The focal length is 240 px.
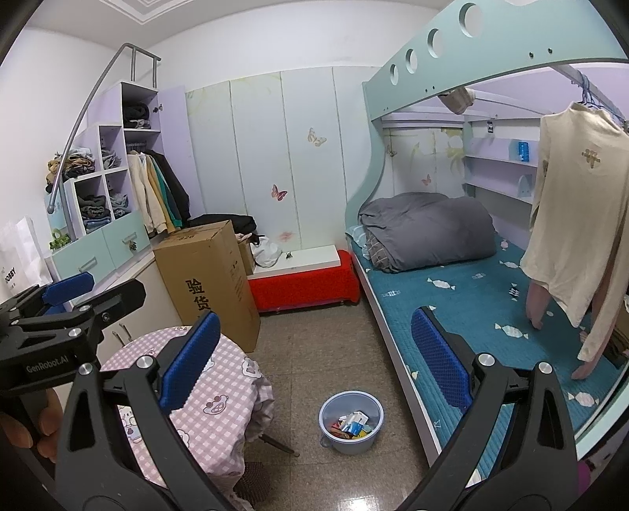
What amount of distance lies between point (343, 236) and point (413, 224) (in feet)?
2.382

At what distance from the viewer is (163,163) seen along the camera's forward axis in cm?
146.1

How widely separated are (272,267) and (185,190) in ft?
3.000

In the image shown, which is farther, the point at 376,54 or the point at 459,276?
the point at 376,54

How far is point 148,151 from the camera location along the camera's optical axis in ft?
4.606

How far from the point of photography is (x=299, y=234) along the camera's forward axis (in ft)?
6.466

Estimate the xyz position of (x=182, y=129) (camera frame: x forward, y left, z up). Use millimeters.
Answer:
(1523, 1026, 870)

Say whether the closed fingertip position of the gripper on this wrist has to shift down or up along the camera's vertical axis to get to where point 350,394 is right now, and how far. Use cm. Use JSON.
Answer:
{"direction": "down", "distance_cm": 59.7}

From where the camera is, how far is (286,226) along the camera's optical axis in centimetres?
193.8

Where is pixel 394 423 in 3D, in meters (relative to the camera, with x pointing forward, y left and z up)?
(0.858, -0.369, -0.852)

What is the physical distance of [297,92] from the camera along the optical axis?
5.171 feet

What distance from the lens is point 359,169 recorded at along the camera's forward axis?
1.822 metres

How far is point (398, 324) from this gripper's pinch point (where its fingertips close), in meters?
0.970

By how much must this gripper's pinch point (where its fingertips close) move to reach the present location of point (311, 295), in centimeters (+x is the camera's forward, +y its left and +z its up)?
(162.0, 3.4, -35.2)

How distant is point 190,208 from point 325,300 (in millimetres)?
1272

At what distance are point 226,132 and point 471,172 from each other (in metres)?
2.090

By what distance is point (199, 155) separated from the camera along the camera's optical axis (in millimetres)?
1671

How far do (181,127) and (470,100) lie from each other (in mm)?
1885

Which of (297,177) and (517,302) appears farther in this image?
(297,177)

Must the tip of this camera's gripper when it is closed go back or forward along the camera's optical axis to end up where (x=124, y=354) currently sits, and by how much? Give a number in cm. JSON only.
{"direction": "forward", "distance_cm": 41.5}

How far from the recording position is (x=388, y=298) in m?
1.171

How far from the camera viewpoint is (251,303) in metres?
1.617

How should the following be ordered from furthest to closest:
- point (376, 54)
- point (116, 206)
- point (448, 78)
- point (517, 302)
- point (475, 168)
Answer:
point (475, 168)
point (376, 54)
point (116, 206)
point (517, 302)
point (448, 78)

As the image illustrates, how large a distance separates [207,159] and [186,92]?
0.639 meters

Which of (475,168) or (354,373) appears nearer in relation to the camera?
(354,373)

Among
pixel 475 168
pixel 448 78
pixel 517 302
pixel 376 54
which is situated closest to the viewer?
pixel 448 78

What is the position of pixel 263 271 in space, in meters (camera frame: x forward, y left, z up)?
(1.715, 0.381, -0.213)
